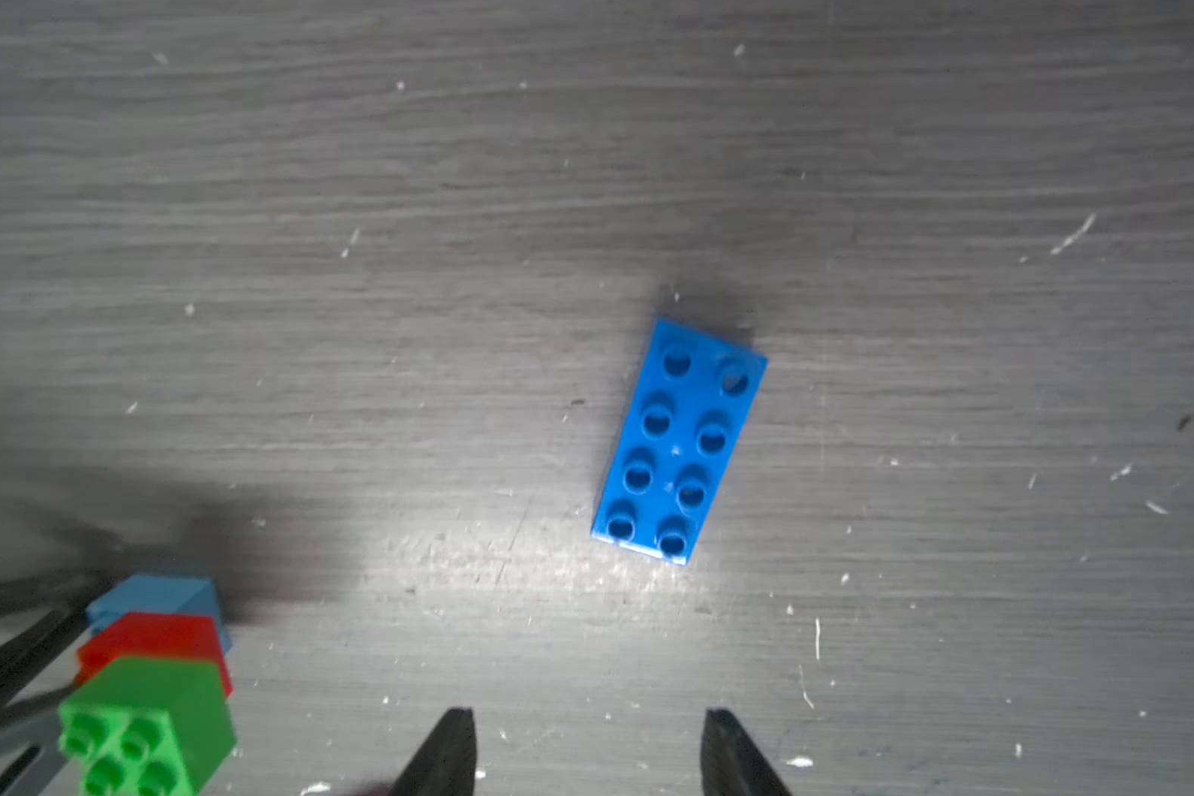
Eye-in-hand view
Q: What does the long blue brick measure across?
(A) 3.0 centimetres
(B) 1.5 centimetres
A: A
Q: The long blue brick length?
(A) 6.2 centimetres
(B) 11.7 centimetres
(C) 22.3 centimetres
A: A
